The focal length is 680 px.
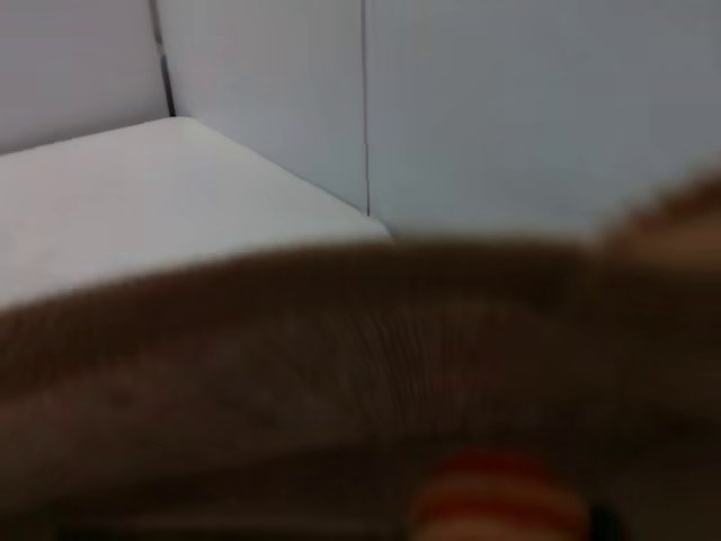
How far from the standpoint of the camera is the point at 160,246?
1.774ft

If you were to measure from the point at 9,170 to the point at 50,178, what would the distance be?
0.194ft

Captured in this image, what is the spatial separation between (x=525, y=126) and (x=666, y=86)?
0.089 meters

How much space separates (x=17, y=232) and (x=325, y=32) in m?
0.305

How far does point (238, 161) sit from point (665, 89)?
45.9 cm

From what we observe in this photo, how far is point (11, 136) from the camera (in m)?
0.754

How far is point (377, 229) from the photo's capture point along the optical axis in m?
0.548

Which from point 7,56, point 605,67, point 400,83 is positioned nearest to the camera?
point 605,67

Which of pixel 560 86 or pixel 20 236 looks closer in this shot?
pixel 560 86

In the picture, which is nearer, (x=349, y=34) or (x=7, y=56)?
(x=349, y=34)

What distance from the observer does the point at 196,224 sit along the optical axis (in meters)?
0.572

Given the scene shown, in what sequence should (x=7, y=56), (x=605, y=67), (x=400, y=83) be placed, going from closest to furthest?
1. (x=605, y=67)
2. (x=400, y=83)
3. (x=7, y=56)

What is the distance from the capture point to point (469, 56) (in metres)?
0.410

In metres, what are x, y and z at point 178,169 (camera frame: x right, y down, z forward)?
(-0.188, -0.102, 0.681)

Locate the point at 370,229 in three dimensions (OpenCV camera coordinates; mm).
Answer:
(2, -35, 549)

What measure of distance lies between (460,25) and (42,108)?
0.545 m

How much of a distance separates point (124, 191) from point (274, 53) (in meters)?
0.190

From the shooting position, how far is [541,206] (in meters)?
0.408

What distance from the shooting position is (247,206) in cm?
59.8

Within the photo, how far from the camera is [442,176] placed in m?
0.470

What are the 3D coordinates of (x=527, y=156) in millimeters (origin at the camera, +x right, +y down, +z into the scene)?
(94, -68, 401)

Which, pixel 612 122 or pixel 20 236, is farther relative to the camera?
pixel 20 236

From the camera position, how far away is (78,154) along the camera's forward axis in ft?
2.400
